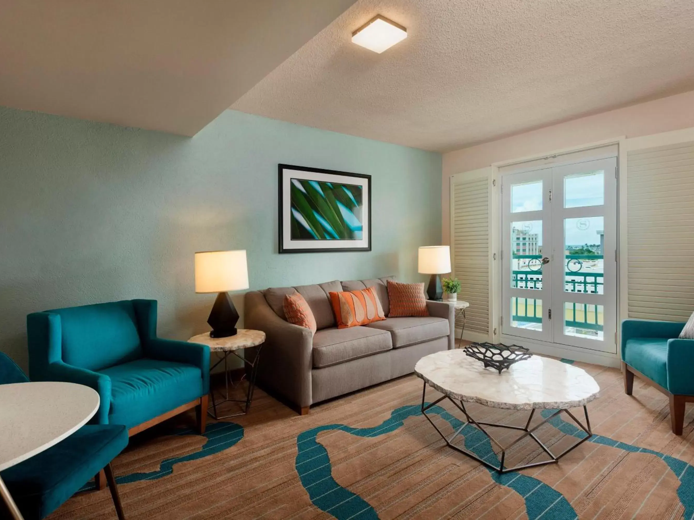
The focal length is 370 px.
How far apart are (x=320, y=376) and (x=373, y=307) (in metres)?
1.06

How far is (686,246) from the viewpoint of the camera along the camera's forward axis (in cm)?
313

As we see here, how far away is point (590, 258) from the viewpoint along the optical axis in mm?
3731

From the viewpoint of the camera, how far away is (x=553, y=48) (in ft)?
7.78

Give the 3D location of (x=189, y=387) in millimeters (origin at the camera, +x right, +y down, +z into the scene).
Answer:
(-995, 804, 2319)

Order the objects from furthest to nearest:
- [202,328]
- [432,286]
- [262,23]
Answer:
[432,286] → [202,328] → [262,23]

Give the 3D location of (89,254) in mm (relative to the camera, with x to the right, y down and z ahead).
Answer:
(-1895, -37, 2705)

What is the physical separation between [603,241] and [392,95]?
8.29 ft

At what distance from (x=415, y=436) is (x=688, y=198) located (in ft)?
10.1

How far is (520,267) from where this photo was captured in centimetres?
433

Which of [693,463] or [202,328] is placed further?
[202,328]

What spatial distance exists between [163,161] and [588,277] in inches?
164

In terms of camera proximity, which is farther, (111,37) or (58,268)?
(58,268)

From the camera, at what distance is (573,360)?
3.85 m

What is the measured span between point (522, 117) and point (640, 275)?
1.85 metres

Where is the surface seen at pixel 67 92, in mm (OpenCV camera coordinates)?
(-1659, -993, 2176)

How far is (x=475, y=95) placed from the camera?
122 inches

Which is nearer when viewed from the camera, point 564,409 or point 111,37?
point 111,37

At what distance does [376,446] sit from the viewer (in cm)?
221

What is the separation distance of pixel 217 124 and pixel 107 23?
5.99ft

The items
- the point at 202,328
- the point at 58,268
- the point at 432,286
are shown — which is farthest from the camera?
the point at 432,286

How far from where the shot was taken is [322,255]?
395 centimetres

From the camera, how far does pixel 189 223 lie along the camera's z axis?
3145 mm
